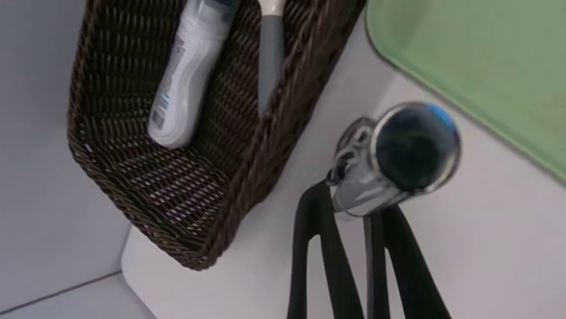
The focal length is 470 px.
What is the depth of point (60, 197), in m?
0.472
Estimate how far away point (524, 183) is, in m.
0.308
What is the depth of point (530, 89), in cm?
29.2
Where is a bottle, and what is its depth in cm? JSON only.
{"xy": [213, 0], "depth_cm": 36.4}
